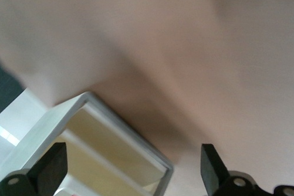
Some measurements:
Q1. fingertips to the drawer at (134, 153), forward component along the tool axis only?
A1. 374 mm

